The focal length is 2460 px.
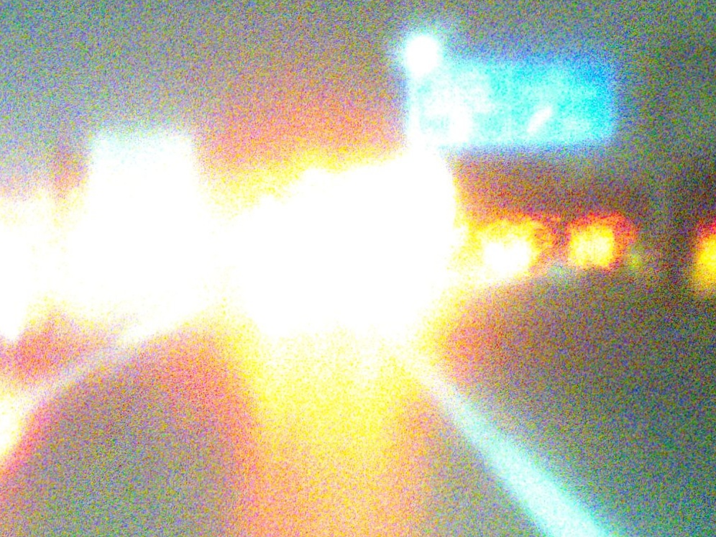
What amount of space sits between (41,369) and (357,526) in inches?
570

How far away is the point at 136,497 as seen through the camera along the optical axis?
1419 cm

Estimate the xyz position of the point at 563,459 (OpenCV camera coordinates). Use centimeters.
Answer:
(135, 125, 1616)

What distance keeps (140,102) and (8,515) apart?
149ft

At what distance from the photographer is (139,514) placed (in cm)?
1317

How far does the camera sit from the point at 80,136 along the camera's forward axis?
2286 inches

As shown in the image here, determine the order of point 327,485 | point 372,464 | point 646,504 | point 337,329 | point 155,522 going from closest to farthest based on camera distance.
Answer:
point 155,522 → point 646,504 → point 327,485 → point 372,464 → point 337,329

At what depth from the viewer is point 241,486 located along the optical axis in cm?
1460

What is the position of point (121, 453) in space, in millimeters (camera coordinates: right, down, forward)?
(-1609, 1254, 16774)

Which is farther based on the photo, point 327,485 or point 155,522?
point 327,485

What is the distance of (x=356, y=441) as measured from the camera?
1746 centimetres

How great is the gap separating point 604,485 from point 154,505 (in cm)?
275

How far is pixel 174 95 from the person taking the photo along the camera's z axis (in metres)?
58.2

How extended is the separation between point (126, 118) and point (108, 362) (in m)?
30.6

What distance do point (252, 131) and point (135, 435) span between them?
40564 mm

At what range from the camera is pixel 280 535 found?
40.3ft

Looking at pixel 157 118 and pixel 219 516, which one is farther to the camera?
pixel 157 118

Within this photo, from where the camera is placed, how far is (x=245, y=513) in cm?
1315

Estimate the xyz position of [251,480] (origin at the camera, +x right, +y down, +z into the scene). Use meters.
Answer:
(-0.67, 1.32, 15.45)

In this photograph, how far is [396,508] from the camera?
547 inches

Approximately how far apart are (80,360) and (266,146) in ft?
103

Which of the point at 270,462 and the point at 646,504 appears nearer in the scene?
the point at 646,504

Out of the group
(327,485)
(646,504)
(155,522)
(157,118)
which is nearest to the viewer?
(155,522)
